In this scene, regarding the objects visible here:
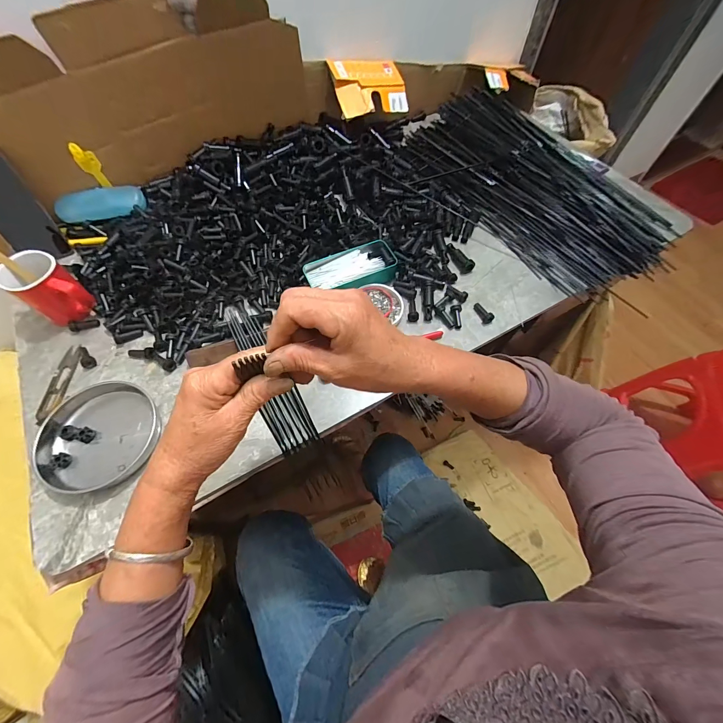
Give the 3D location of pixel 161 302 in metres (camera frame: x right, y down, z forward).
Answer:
(-0.326, -0.096, 0.532)

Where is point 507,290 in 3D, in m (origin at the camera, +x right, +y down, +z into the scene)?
(0.261, -0.127, 0.584)

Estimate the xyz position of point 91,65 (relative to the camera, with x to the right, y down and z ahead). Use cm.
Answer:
(-42.1, -46.1, 50.8)

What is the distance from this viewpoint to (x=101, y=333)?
1.720 feet

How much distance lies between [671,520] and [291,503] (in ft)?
3.639

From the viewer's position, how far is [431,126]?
2.624 feet

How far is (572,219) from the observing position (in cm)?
63.6

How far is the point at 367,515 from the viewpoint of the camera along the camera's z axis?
3.720 feet

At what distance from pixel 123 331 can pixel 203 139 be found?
0.425 meters

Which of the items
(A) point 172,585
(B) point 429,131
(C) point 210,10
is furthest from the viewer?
(B) point 429,131

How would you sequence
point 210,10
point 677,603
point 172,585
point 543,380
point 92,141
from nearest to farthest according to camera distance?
point 677,603 < point 172,585 < point 543,380 < point 210,10 < point 92,141

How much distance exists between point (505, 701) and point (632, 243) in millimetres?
696

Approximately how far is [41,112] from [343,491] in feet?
3.835

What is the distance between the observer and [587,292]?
0.642 metres

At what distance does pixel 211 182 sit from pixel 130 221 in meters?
0.162

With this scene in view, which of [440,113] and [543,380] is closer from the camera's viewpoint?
[543,380]

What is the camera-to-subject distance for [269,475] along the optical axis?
1.152 metres

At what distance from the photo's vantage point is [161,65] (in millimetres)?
540

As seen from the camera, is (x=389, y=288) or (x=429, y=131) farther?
(x=429, y=131)

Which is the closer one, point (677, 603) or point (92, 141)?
point (677, 603)

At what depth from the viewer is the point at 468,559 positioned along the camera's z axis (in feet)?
1.801

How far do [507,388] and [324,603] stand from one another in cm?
48.2

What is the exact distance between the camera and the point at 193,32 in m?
0.517
